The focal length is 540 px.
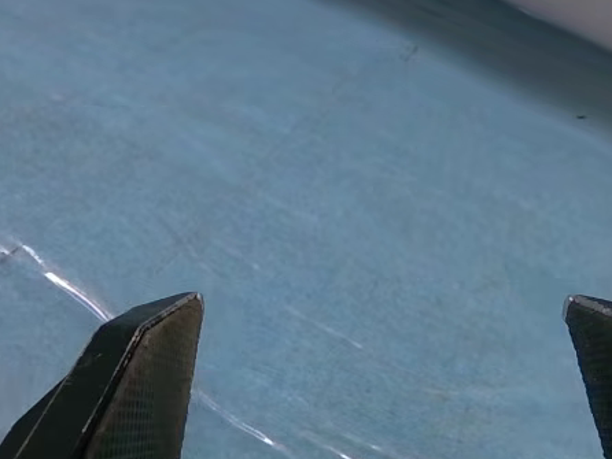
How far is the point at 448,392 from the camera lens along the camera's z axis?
15.9cm

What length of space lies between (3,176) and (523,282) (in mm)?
186

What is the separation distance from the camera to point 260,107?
245 mm

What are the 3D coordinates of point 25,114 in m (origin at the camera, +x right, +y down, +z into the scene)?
(-0.101, -0.041, 0.202)

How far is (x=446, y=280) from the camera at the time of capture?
7.70 inches

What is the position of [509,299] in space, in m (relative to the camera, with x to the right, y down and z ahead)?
(0.075, 0.026, 0.197)

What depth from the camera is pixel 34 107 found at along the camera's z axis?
0.676ft

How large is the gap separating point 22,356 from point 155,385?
0.075 meters

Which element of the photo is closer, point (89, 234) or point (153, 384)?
point (153, 384)

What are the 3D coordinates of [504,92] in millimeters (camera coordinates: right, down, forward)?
(119, -82, 327)

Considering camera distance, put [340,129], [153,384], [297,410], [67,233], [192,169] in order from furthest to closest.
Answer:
[340,129] → [192,169] → [67,233] → [297,410] → [153,384]

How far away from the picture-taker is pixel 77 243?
165mm

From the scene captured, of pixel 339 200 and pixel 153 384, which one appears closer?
pixel 153 384

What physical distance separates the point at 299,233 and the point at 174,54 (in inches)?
4.78

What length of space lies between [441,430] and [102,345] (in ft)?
0.353

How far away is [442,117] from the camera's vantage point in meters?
0.285

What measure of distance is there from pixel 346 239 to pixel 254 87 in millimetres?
99

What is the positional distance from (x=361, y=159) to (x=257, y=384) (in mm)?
122

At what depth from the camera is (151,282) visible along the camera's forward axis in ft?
0.529

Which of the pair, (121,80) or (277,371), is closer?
(277,371)

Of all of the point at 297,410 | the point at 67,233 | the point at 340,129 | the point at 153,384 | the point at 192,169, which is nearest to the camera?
the point at 153,384

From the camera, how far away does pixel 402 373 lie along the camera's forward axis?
16.0cm

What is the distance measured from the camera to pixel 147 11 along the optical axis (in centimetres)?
28.2
